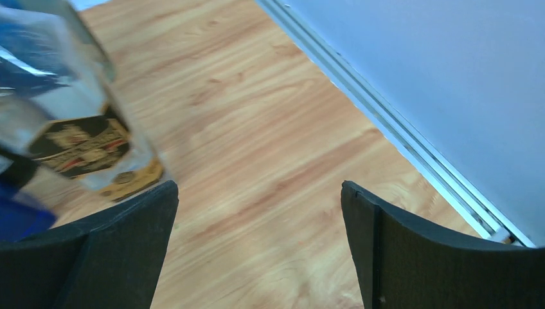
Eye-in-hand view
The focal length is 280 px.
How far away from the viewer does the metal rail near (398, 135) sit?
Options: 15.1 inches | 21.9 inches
15.1 inches
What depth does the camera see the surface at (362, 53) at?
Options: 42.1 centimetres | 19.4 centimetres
42.1 centimetres
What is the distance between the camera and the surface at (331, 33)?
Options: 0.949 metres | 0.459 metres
0.459 metres
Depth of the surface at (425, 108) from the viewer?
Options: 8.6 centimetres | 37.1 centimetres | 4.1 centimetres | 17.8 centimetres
37.1 centimetres
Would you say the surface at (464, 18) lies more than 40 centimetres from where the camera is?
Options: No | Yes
No
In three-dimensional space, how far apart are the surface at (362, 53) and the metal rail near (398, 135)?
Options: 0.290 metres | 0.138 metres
0.138 metres
